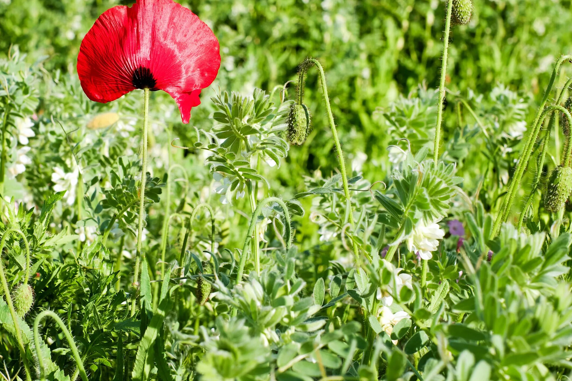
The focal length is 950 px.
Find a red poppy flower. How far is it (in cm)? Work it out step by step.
Pixel: (149, 53)
Edges: (80, 53), (218, 52)
Span in the image = √((218 − 80)² + (53 − 52)²) = 138 px
True span ≈ 7.9 cm
Depth = focal length × true span ÷ span in the image = 950 × 7.9 ÷ 138 = 54.4 cm
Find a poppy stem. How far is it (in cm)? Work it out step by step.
Pixel: (143, 183)
Edges: (136, 286), (147, 89)
Span in the image = √((147 − 136)² + (286 − 89)²) = 197 px
True span ≈ 11.2 cm
Depth = focal length × true span ÷ span in the image = 950 × 11.2 ÷ 197 = 54.0 cm
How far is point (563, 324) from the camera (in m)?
0.424
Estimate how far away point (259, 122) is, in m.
0.548
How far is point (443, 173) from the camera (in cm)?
51.9
